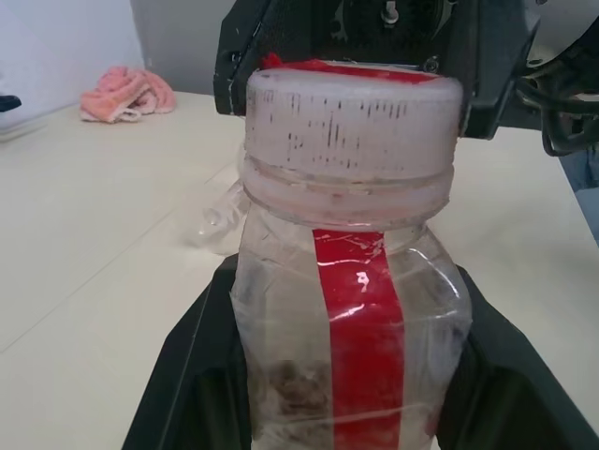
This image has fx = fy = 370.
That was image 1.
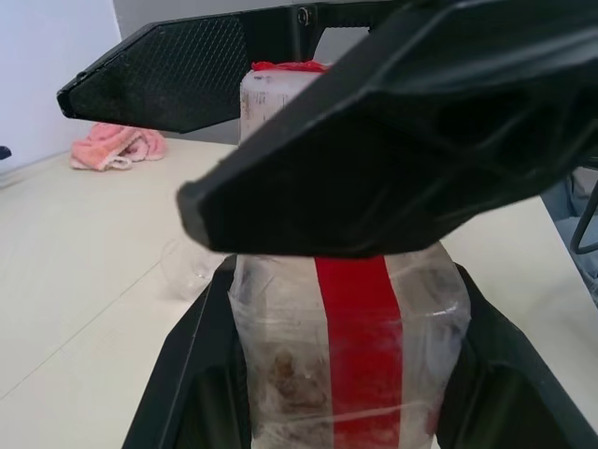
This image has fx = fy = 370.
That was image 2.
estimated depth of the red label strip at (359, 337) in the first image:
57 millimeters
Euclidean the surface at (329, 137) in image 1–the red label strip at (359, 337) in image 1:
31 millimeters
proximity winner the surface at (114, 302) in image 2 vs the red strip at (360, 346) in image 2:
The red strip at (360, 346) in image 2
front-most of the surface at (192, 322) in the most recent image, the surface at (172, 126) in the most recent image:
The surface at (192, 322) in the most recent image
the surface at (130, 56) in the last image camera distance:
87 millimeters
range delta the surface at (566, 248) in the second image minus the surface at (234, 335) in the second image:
315 millimeters
